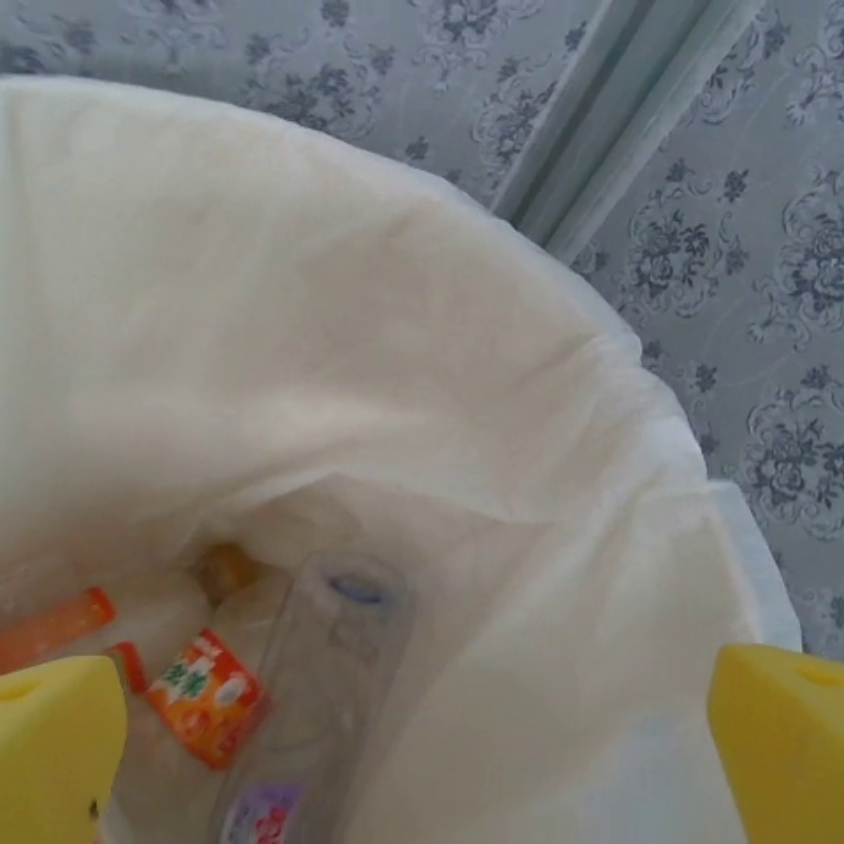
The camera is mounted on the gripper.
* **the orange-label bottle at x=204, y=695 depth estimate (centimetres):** 32.2
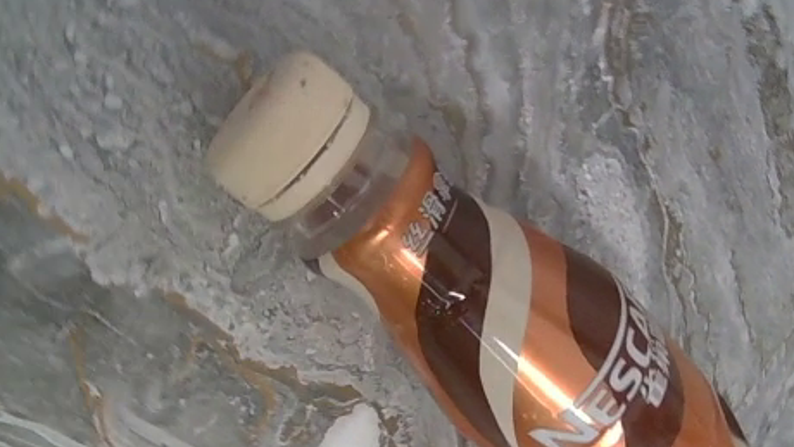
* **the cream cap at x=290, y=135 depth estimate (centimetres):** 12.3
